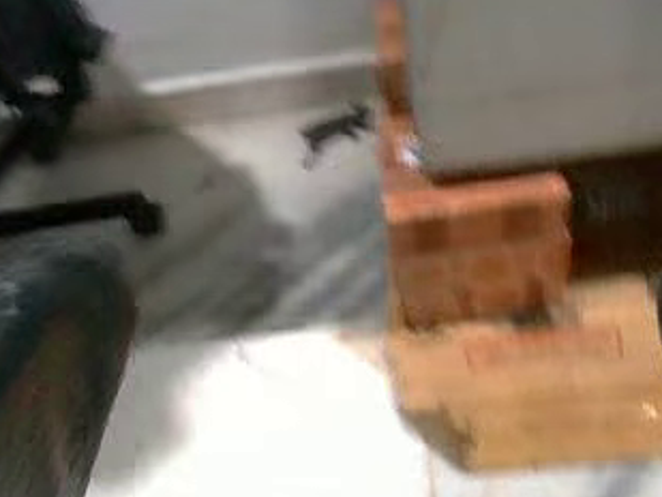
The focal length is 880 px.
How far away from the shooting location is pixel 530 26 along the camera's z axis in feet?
2.76

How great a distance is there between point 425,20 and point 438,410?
0.43 meters

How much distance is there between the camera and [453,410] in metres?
0.98

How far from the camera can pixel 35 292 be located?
0.257 feet

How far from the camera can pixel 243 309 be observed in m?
1.15

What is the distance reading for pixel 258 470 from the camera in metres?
0.97

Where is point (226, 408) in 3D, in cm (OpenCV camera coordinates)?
(-12.5, 19.2, 104.3)

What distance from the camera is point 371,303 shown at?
1123 millimetres

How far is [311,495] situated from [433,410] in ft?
0.54

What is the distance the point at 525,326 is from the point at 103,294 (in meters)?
0.99

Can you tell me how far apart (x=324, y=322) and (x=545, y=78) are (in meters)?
0.42

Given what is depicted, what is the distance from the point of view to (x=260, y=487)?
3.148 feet

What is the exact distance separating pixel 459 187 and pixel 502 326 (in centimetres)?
19.5

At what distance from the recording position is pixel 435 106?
0.90 m

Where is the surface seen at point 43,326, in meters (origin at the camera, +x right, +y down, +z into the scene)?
(-0.025, 0.007, 0.075)

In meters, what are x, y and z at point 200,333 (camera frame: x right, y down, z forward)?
(-0.170, 0.111, 1.135)

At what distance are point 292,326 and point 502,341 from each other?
267 mm

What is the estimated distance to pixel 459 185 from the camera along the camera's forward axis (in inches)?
37.84
